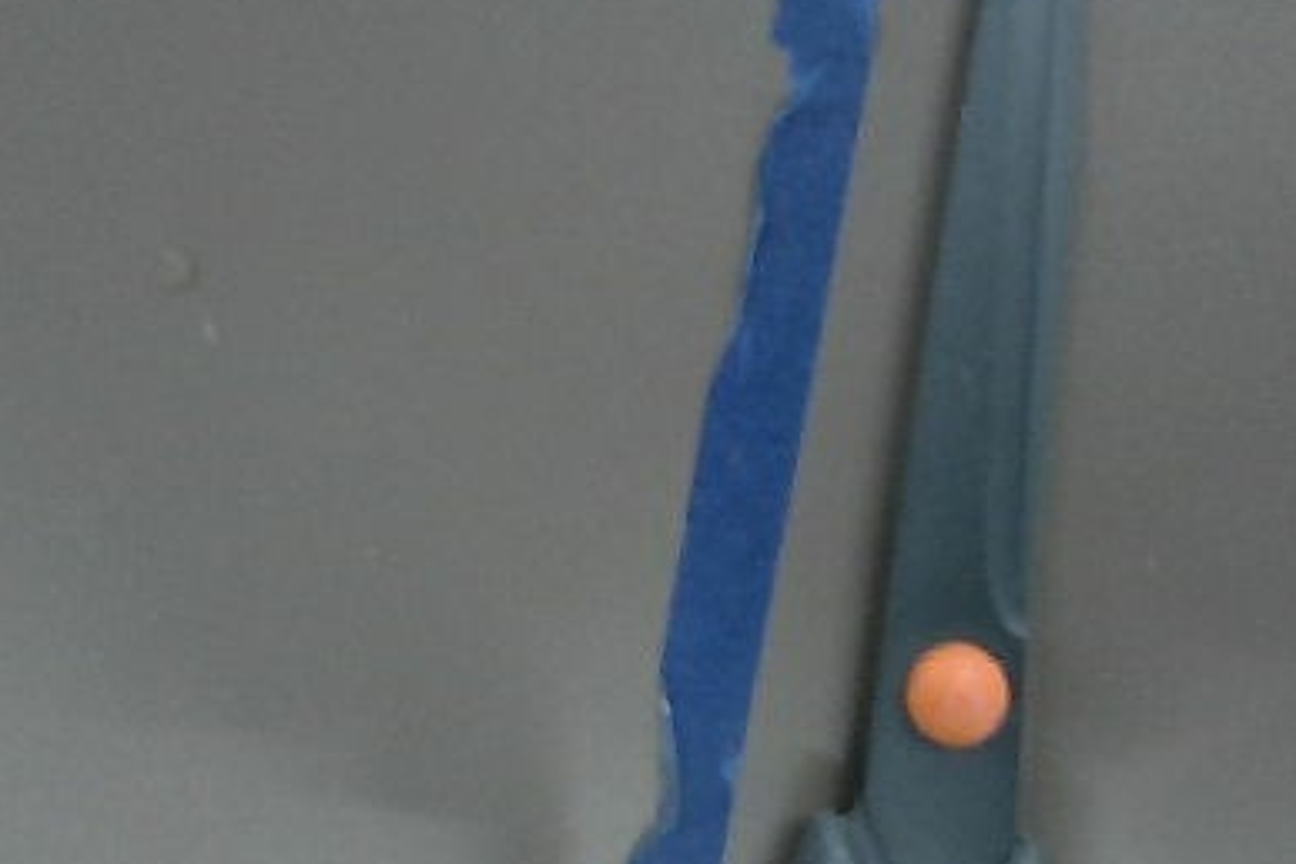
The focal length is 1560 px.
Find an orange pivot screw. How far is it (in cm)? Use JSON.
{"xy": [956, 694], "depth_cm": 15.2}
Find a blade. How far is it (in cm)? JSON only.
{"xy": [966, 517], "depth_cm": 15.2}
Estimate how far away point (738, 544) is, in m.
0.155
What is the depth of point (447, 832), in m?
0.159
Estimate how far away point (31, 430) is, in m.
0.150
